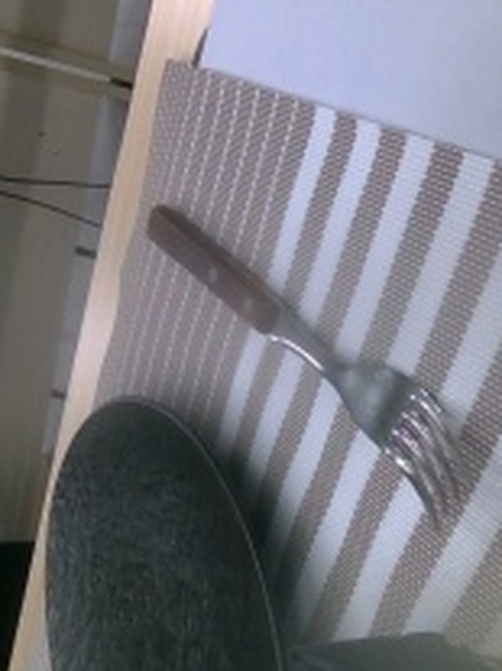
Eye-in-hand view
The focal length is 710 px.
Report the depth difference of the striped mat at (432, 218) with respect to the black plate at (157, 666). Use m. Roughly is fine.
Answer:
-0.11
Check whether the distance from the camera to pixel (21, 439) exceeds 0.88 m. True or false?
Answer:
True
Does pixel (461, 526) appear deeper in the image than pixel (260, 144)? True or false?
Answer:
False
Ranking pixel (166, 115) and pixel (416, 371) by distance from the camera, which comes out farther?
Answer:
pixel (166, 115)
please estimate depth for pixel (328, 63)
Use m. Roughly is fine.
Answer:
0.24
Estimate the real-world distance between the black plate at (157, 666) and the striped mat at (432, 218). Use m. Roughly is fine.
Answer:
0.23
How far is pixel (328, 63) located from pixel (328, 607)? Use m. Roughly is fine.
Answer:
0.18
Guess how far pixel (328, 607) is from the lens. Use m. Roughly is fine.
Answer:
0.23
